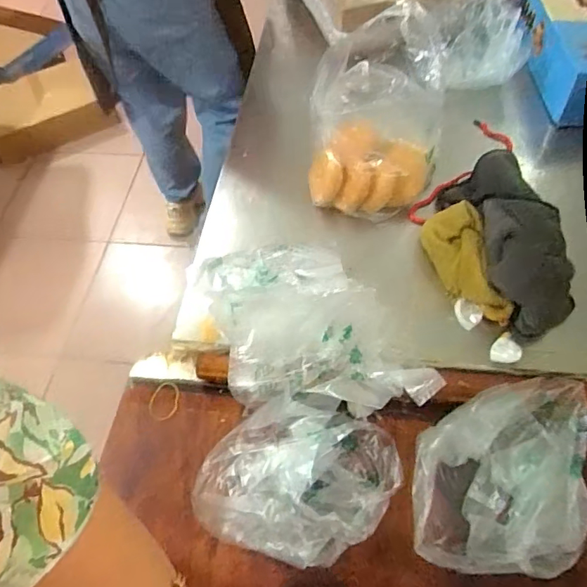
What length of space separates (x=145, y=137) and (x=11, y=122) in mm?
749

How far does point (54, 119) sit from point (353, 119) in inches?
61.81

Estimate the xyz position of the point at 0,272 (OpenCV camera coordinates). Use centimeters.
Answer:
(-83.4, -6.0, 141.9)

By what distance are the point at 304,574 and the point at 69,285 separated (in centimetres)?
120.5

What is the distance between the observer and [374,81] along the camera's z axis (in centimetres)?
54.6

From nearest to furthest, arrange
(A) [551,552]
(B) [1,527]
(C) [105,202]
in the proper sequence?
(B) [1,527], (A) [551,552], (C) [105,202]

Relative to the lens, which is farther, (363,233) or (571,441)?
(363,233)

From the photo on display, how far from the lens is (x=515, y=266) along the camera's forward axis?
519mm

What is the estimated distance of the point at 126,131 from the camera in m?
1.770

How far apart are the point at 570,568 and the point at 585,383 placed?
176 mm

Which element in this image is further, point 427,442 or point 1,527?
point 427,442

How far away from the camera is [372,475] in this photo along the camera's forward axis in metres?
0.490

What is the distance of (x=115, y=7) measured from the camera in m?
0.891

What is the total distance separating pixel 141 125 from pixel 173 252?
0.373 meters

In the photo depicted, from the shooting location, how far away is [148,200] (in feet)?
5.227

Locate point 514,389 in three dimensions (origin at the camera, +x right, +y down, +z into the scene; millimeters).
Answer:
(222, 97, 497)

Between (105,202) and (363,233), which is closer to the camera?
(363,233)

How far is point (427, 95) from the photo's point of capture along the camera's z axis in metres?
0.534

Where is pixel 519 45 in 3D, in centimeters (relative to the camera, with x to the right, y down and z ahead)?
(32.7, -35.9, 71.3)

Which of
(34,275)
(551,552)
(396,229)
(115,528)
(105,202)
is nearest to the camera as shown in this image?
(115,528)

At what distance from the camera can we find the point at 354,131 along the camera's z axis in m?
0.588

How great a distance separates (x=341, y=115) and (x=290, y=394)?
1.059 feet

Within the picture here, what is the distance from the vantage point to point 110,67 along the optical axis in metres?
1.134
